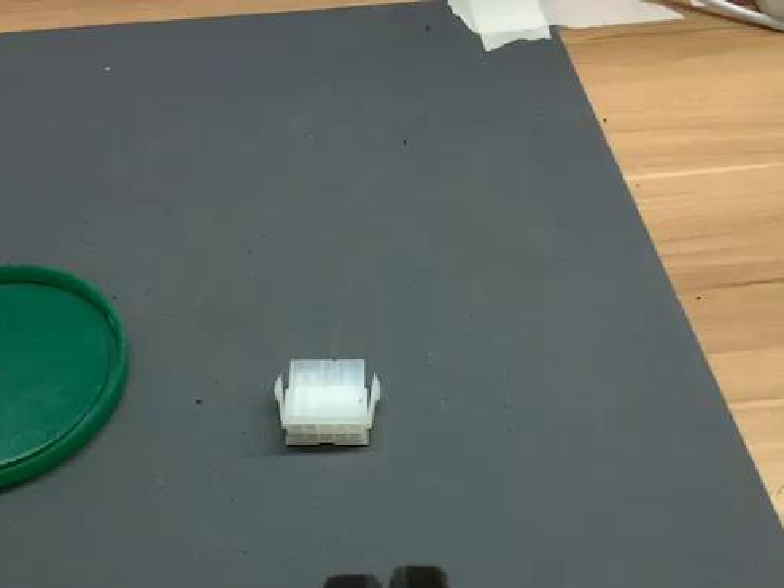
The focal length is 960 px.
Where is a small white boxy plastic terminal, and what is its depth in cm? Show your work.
Position in the image: (326, 406)
Endpoints: (277, 402), (377, 402)
Size in the image = 377 - 277 = 100 px
Real size: about 3.1 cm
Depth = focal length * real size / size in the image = 960 * 3.1 / 100 = 29.8 cm
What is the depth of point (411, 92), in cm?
40.2
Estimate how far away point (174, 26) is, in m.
0.444
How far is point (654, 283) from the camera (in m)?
0.324
